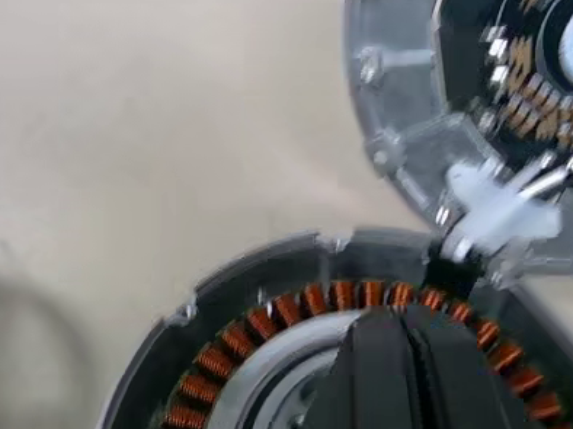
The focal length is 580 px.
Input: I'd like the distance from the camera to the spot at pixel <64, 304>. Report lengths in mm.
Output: 140 mm.
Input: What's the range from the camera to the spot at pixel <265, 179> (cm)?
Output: 16 cm.
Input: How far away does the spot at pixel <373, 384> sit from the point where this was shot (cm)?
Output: 7 cm.
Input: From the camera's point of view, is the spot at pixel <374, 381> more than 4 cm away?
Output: Yes.
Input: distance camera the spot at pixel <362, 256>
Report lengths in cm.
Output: 12 cm.
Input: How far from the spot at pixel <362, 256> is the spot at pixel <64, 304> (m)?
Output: 0.07 m.
